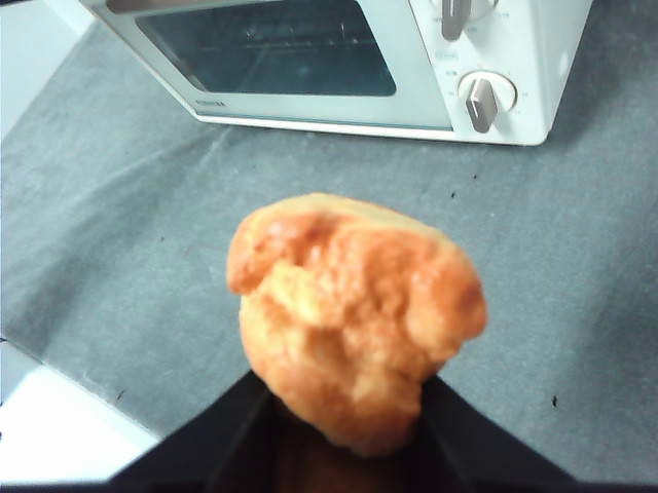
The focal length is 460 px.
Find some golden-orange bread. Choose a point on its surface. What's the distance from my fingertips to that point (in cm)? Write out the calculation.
Where the fingertips would meet: at (340, 356), depth ≈ 12.3 cm
Golden-orange bread: at (351, 308), depth ≈ 8.0 cm
Ahead = object depth - fingertip depth = 8.0 - 12.3 = -4.3 cm
Right of the fingertips ≈ 0.1 cm
Down from the fingertips ≈ -1.9 cm
Distance = sqrt(ahead^2 + right^2 + down^2) = sqrt((-4.3)^2 + 0.1^2 + (-1.9)^2) = 4.7 cm
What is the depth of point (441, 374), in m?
0.307
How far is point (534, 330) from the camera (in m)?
0.295
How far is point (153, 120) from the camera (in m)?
0.608
